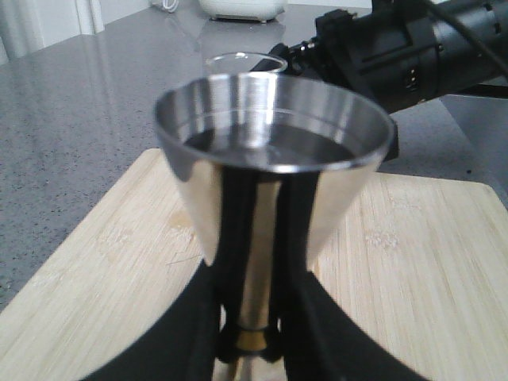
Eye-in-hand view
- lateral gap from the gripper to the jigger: 0.005 m right
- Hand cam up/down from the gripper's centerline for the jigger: up
